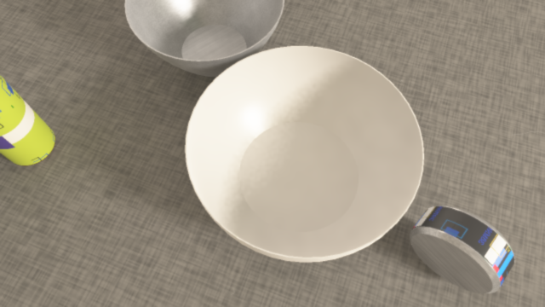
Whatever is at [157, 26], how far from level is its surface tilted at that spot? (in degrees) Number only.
60
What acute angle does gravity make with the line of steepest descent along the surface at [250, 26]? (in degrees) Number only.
33
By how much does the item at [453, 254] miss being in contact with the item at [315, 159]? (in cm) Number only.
2
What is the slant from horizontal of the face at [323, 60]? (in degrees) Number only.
83
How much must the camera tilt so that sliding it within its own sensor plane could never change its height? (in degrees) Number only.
26
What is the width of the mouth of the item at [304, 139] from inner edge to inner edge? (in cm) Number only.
22
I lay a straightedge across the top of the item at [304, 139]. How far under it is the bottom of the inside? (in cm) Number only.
8
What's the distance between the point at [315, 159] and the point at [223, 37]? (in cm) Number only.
21
